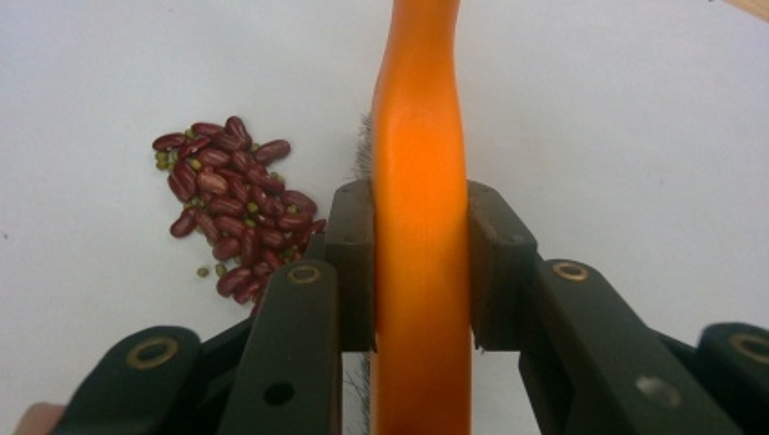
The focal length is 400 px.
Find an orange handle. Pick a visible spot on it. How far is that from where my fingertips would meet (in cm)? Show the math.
Where the fingertips would meet: at (415, 240), depth ~ 11.2 cm
Orange handle: at (419, 361), depth ~ 8.3 cm
Forward = object depth - fingertip depth = 8.3 - 11.2 = -2.9 cm
Right of the fingertips ~ -0.1 cm
Down from the fingertips ~ 2.4 cm
Distance = sqrt(forward**2 + right**2 + down**2) = sqrt((-2.9)**2 + (-0.1)**2 + 2.4**2) = 3.8 cm
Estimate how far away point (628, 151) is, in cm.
19.5
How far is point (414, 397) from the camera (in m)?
0.082
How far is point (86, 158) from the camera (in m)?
0.174
